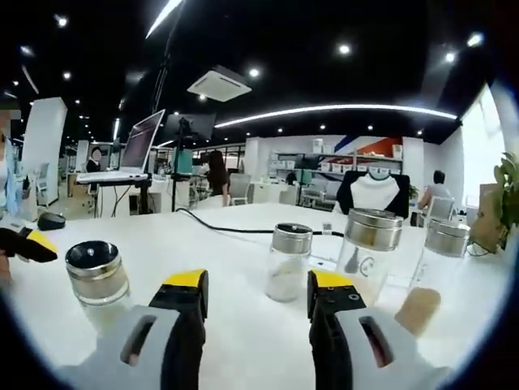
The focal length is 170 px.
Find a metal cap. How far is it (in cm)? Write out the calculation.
Pixel: (293, 237)
Edge pixels: (272, 236), (310, 240)
Apparent span = sqrt((310 - 272)**2 + (240 - 236)**2) = 38 px
True span ~ 4.1 cm
Distance = focal length * true span / apparent span = 170 * 4.1 / 38 = 18.3 cm
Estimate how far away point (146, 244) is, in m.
0.270
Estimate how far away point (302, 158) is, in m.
3.566
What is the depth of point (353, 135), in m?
4.446
